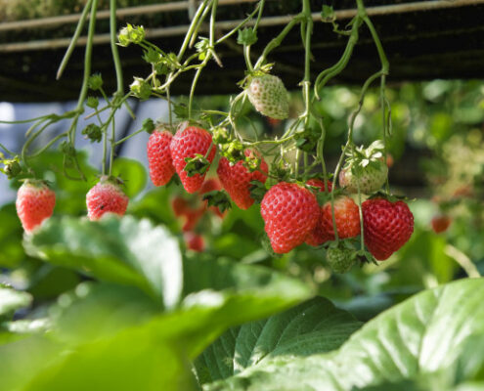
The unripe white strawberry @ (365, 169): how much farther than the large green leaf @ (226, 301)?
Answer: 0.172 meters
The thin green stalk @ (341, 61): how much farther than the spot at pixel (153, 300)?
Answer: 0.143 meters
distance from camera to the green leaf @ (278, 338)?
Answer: 0.531 meters
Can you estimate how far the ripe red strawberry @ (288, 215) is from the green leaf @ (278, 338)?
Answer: 0.079 meters
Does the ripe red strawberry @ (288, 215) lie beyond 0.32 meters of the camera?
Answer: yes
